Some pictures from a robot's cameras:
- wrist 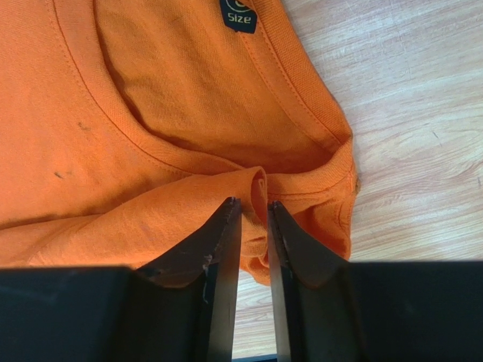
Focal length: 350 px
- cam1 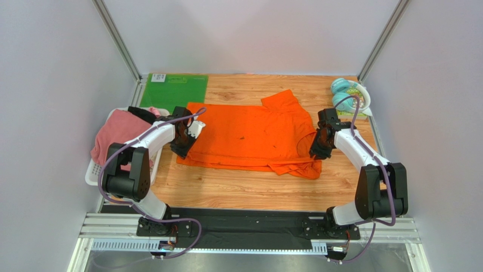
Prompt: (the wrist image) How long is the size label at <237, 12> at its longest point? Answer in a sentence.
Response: It's 1.7 cm long.

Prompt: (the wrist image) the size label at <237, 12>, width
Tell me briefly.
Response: Approximately 1.1 cm.

